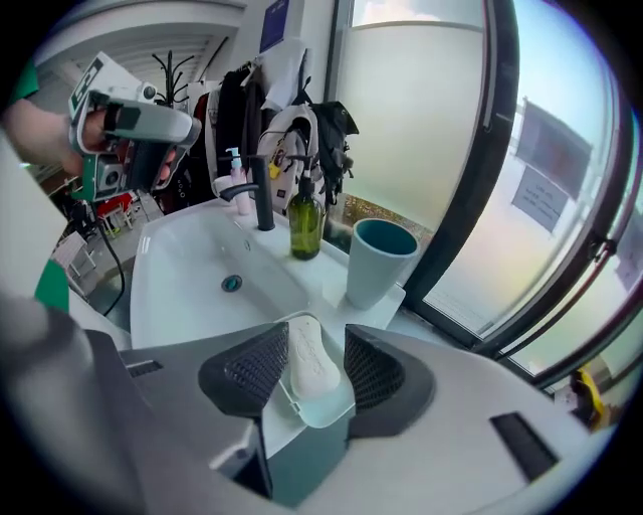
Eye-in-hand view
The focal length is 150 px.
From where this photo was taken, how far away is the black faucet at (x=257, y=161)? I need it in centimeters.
Approximately 27.5 centimeters.
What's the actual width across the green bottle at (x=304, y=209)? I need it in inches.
Approximately 2.3 inches.
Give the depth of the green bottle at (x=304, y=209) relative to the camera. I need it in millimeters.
Approximately 245 millimeters.
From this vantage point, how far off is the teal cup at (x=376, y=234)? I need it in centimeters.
Approximately 19.9 centimeters.
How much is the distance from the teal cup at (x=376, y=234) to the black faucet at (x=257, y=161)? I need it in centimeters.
Approximately 27.5 centimeters.
